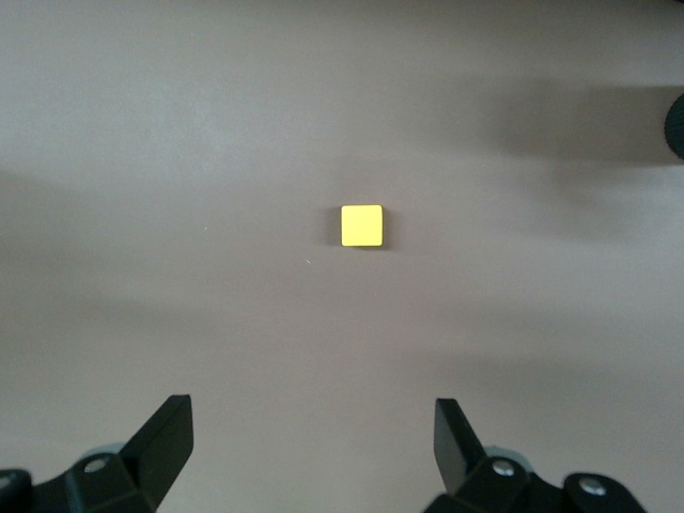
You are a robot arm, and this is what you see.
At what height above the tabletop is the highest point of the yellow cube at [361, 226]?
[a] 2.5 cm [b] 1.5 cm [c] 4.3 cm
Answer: c
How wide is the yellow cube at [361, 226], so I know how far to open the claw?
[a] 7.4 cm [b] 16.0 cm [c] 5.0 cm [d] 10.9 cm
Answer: c
